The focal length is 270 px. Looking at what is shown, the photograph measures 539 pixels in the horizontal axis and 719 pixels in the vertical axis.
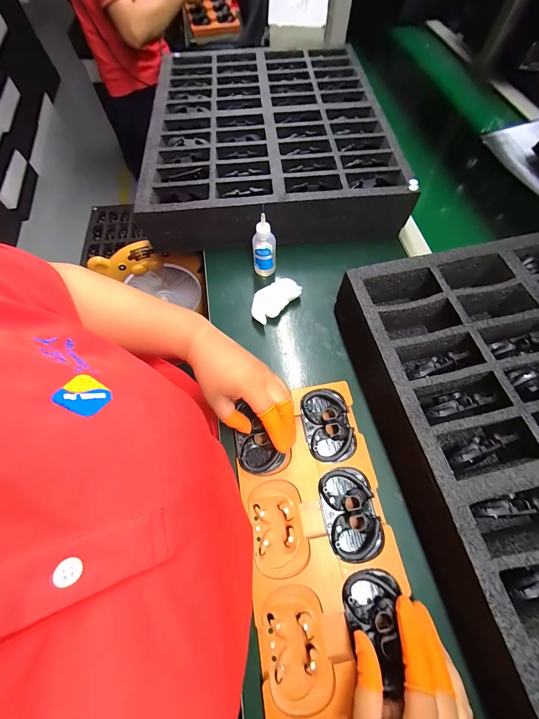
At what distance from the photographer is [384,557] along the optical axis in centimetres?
27.8

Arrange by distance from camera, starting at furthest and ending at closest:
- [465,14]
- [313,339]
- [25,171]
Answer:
[25,171] > [465,14] > [313,339]

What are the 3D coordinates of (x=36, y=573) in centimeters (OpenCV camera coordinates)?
(-10.9, 10.0, 12.7)

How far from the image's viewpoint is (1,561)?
0.399 feet

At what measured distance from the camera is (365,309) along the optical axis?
32.7 centimetres

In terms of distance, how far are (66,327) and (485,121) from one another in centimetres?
122.7

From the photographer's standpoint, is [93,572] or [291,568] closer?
[93,572]

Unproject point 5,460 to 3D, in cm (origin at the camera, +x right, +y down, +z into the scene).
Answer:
(-12.6, 4.8, 12.9)

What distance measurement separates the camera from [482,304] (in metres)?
0.360

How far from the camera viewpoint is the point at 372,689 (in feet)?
0.718

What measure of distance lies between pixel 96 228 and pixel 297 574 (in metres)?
1.321

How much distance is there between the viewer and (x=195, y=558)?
0.586 feet

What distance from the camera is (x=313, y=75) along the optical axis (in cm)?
57.9

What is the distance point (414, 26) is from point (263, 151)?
1.022 metres

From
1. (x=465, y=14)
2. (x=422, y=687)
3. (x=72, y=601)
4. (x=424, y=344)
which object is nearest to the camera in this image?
(x=72, y=601)

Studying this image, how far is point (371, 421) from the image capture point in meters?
0.361

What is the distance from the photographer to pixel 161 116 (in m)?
0.512

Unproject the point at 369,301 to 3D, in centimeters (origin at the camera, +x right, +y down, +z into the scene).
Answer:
(12.4, -7.2, 33.4)

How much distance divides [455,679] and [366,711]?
0.079 metres

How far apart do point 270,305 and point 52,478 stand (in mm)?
323

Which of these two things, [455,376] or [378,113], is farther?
[378,113]

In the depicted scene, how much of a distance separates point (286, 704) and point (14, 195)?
2.153 meters

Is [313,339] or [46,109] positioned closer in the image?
[313,339]
